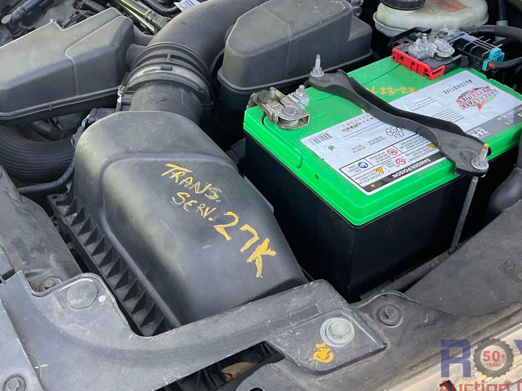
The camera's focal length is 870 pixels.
1. Need depth of the green car battery from the camera. Use inches. Say it as you would aloud.
thirty inches
2. Depth of the metal clamp at x=279, y=108 from the viewer in inches? Say it as you would aloud.
thirty-one inches
3. Give the 3D distance separating the metal clamp at x=279, y=108 and the green car battery at x=377, y=171. Use inches. Say it as you would aloud.
four inches
